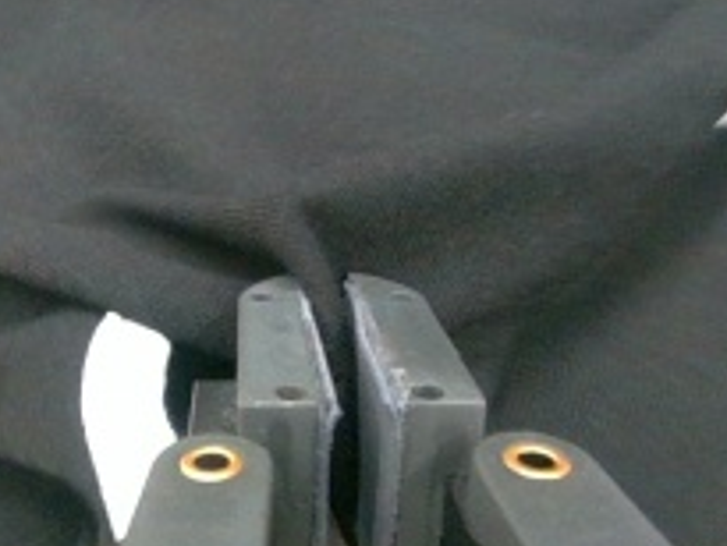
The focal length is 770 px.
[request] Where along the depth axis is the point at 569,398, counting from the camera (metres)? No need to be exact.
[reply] 0.13 m
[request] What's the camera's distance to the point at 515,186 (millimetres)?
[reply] 156 mm
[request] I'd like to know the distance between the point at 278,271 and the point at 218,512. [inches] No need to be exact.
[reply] 3 in
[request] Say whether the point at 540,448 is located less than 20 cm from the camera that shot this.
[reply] Yes
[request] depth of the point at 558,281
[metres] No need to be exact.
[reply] 0.15 m
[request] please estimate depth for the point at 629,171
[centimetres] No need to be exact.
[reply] 17 cm
